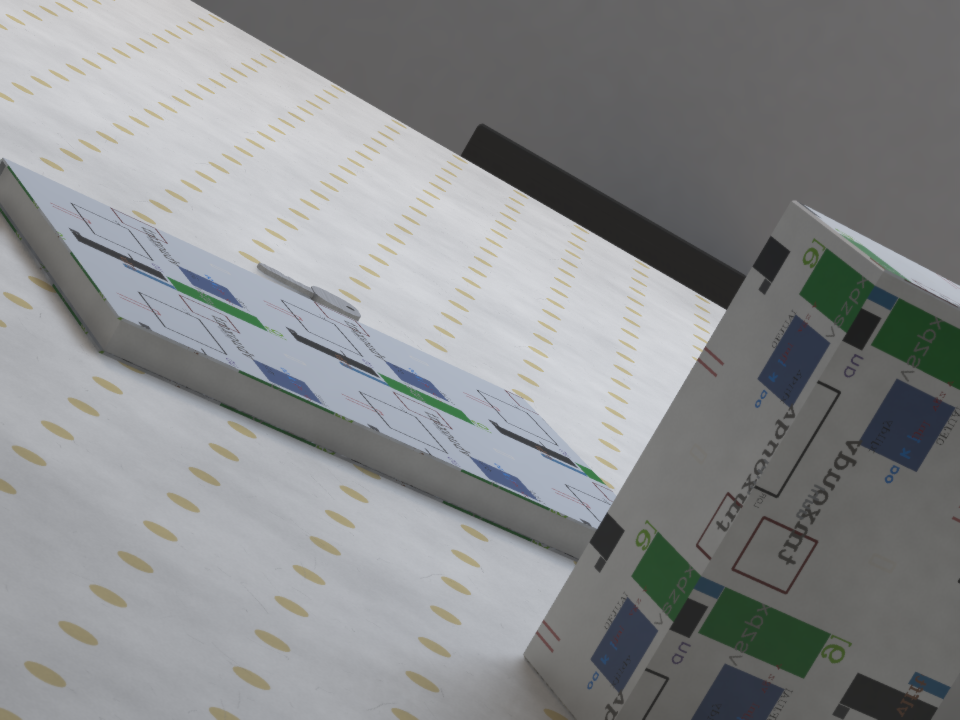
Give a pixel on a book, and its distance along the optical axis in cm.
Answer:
(304, 367), 119.4 cm

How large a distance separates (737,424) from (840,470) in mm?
33

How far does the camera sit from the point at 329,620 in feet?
3.173

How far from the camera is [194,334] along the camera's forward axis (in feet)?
3.767

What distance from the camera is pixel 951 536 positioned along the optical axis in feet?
3.314

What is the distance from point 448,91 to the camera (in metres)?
5.190

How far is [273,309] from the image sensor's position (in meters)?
1.259

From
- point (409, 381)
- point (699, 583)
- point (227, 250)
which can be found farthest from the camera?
point (227, 250)

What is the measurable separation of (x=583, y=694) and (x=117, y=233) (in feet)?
1.014

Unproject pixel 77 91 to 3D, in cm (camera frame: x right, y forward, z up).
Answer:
(-18.0, 155.8, 12.0)

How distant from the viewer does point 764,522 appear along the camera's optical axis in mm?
985

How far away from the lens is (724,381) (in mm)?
1012

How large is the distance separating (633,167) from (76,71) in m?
3.362

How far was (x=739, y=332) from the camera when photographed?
1.016 meters

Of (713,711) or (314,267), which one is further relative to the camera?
(314,267)

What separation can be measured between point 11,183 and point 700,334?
0.739m

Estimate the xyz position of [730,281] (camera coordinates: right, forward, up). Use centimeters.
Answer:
(34.1, 475.0, 10.7)

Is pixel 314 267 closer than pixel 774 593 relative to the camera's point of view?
No
